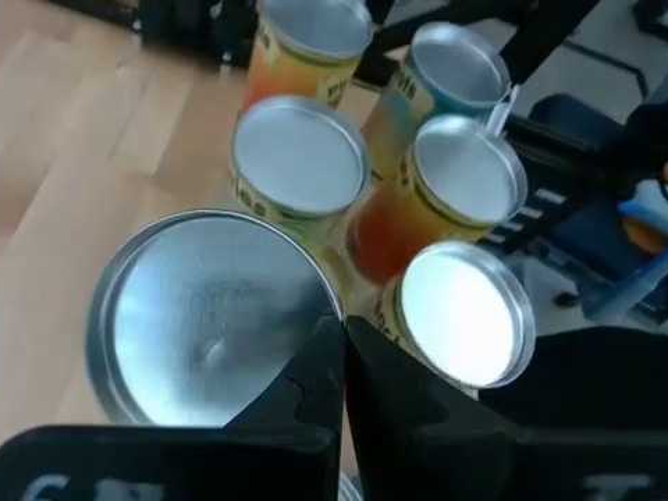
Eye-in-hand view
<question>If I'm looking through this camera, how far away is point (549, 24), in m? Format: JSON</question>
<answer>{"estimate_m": 0.477}</answer>
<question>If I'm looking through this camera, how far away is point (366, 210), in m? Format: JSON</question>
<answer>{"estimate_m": 0.296}</answer>
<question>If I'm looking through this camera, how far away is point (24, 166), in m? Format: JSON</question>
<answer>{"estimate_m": 0.404}</answer>
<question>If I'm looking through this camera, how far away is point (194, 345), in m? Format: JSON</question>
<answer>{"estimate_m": 0.120}</answer>
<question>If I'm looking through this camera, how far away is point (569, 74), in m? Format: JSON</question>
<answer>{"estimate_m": 2.398}</answer>
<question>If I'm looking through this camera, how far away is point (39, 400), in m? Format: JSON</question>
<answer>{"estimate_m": 0.331}</answer>
